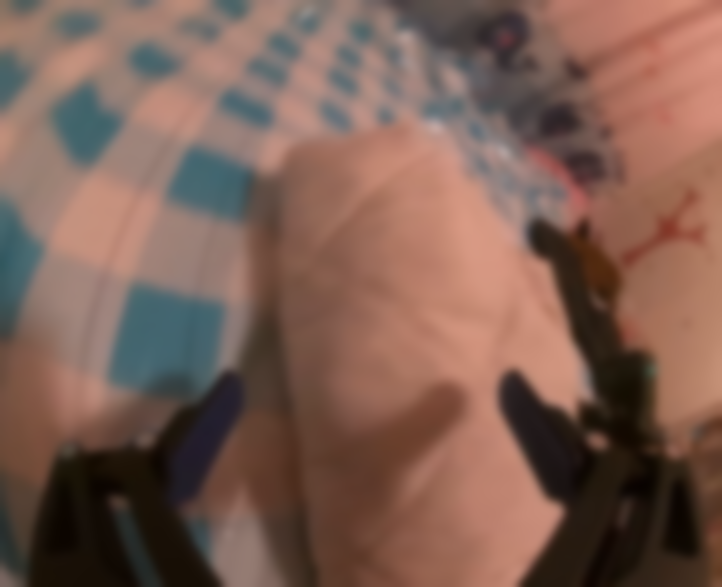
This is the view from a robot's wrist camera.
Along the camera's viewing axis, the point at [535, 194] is 90.9 centimetres out.
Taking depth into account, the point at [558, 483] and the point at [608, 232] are 196.5 centimetres apart.
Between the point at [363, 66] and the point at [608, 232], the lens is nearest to the point at [363, 66].
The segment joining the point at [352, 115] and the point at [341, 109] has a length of 2.0 centimetres.
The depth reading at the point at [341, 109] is 38.2 centimetres.
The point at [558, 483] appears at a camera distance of 6.5 centimetres.
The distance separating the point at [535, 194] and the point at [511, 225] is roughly 31.0 centimetres.
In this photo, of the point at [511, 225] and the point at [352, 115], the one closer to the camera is the point at [352, 115].
